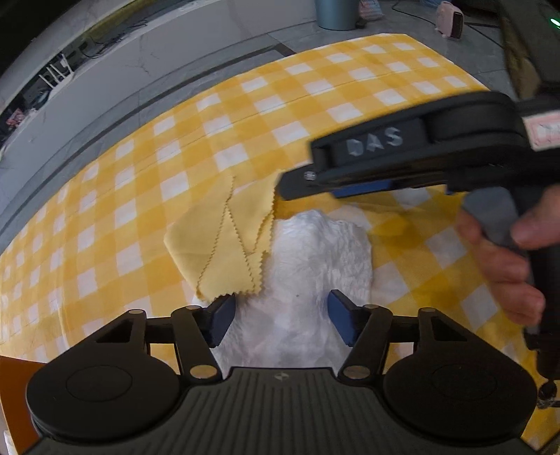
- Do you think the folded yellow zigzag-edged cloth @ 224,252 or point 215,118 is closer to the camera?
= folded yellow zigzag-edged cloth @ 224,252
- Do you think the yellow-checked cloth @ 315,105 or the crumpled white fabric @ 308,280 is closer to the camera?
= crumpled white fabric
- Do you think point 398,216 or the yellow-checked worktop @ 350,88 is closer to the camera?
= point 398,216
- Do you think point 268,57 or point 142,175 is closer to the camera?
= point 142,175
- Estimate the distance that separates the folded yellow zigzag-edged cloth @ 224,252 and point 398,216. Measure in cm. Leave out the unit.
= 13.1
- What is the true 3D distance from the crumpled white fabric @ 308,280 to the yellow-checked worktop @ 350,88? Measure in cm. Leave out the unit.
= 22.6
